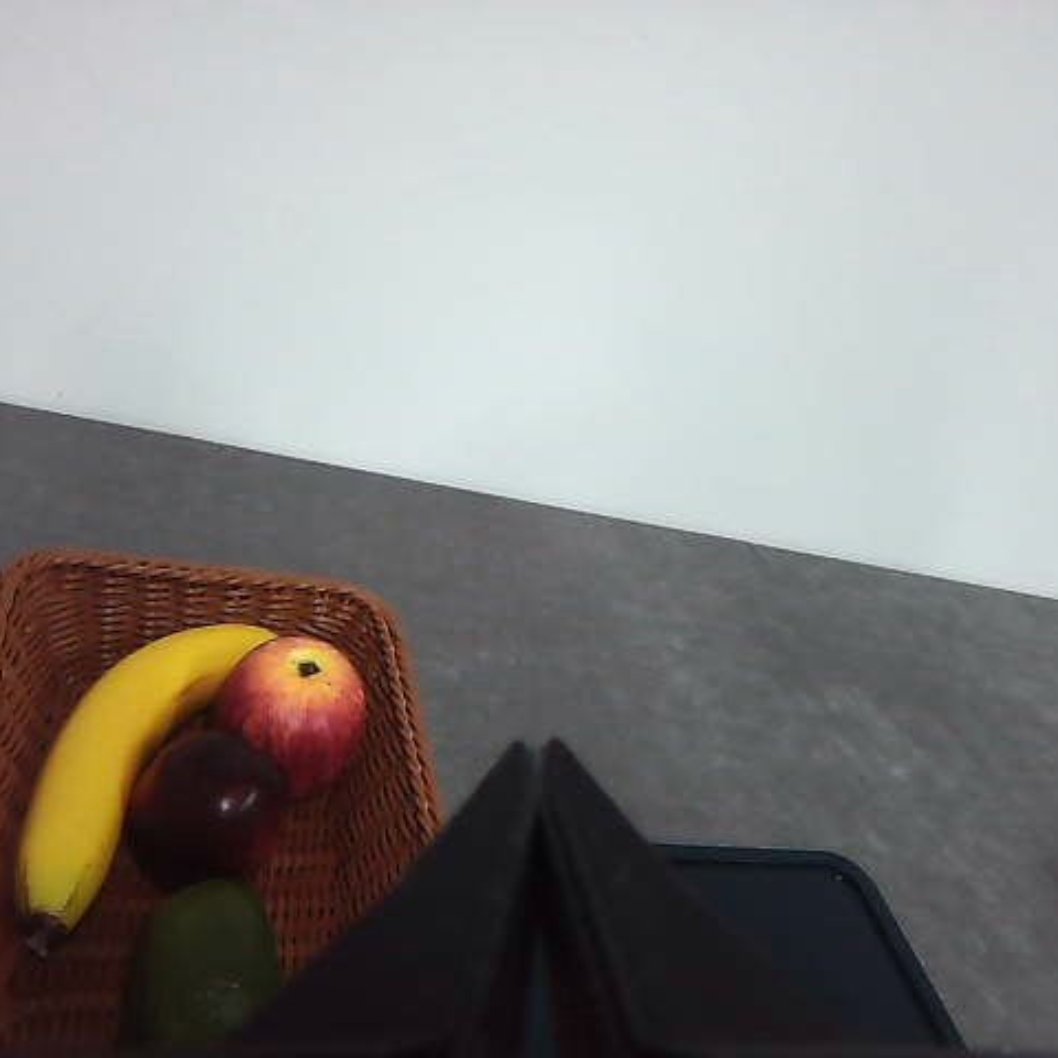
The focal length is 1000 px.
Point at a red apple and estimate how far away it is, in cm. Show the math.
Position in the image: (296, 710)
Opposite edges: (250, 653), (349, 759)
Apparent size = sqrt((349 - 250)^2 + (759 - 653)^2) = 145 px
Real size ≈ 6.8 cm
Distance from the camera = focal length * real size / apparent size = 1000 * 6.8 / 145 = 46.9 cm
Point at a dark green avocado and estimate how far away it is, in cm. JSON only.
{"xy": [203, 962], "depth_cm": 35.1}
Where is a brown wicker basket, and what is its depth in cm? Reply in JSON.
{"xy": [371, 728], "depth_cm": 50.5}
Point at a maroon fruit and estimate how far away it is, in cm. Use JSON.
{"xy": [203, 803], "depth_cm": 40.8}
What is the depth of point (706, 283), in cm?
77.1
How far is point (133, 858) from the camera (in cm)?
43.2
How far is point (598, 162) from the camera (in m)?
0.693
